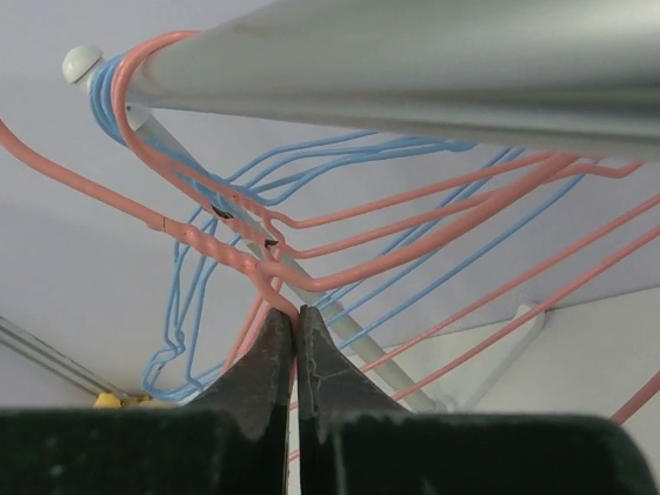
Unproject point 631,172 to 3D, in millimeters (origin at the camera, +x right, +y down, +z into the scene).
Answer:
(282, -71, 494)

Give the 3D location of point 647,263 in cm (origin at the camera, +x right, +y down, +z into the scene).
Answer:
(34.6, 1.8, 57.3)

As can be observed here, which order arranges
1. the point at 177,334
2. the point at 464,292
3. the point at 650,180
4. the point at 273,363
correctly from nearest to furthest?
1. the point at 273,363
2. the point at 650,180
3. the point at 464,292
4. the point at 177,334

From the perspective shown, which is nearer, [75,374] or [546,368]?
[546,368]

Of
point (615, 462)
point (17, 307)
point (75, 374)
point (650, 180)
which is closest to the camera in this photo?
point (615, 462)

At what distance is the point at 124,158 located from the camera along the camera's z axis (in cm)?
57.7

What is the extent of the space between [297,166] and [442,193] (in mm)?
158

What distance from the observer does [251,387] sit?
3.33 inches

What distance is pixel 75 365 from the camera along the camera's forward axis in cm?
99.8

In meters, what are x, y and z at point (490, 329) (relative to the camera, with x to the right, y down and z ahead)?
(0.210, 0.109, 0.683)

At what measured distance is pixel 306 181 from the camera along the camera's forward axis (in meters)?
0.562

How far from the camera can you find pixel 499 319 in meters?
0.678

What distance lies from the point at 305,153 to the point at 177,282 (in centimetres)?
29.4

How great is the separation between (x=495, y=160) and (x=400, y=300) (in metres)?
0.252

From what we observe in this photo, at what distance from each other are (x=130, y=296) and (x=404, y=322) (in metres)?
0.428

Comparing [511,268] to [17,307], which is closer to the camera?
[511,268]

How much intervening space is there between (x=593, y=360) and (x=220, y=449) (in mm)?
633

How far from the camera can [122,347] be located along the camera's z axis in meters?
0.915

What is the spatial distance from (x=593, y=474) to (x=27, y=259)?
87.7 centimetres

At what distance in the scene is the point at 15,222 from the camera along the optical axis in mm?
699

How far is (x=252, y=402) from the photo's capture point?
0.257 feet

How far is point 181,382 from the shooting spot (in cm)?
97.2

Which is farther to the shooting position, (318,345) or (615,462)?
(318,345)
